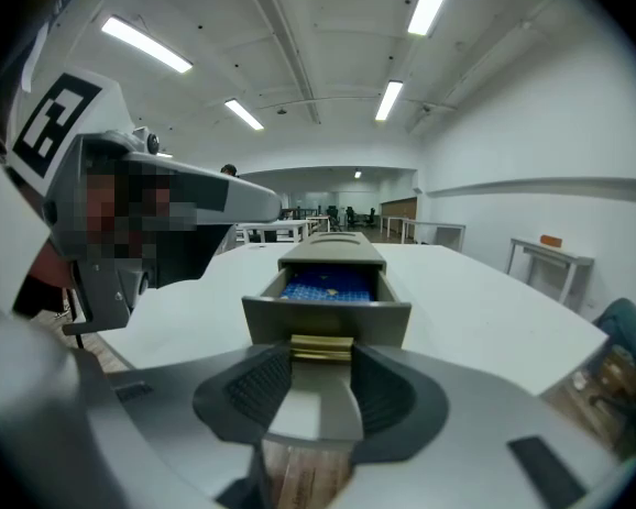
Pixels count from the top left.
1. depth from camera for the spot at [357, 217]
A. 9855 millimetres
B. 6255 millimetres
B. 6255 millimetres
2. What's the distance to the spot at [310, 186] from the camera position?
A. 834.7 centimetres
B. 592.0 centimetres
B. 592.0 centimetres
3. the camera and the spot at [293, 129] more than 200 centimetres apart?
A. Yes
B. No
A. Yes
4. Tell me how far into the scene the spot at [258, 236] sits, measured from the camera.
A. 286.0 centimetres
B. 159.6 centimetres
A. 286.0 centimetres
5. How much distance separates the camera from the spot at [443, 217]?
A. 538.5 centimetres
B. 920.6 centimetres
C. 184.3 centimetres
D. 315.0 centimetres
D. 315.0 centimetres
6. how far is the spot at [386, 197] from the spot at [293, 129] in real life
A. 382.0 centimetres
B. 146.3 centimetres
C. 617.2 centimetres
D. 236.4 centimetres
A. 382.0 centimetres
